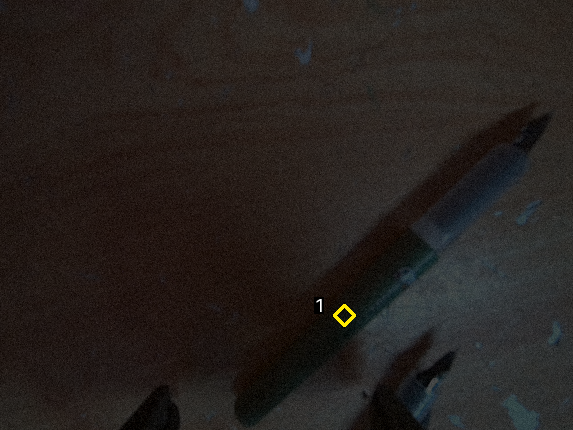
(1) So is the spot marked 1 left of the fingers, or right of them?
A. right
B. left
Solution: A. right
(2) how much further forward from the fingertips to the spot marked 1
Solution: 0.9 cm
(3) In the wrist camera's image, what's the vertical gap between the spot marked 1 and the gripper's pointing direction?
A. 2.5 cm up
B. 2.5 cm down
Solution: A. 2.5 cm up
